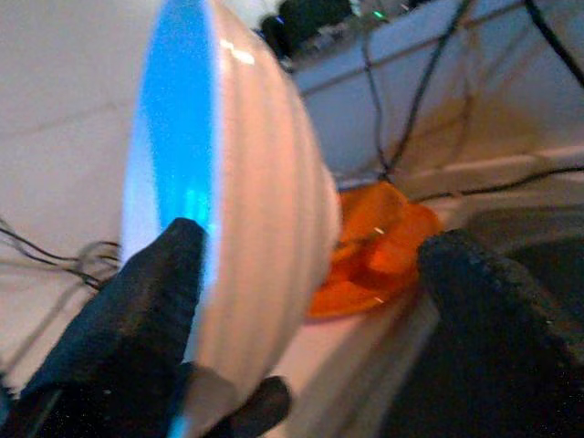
bowl in view - True
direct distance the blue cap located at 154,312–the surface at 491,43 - Not in the image
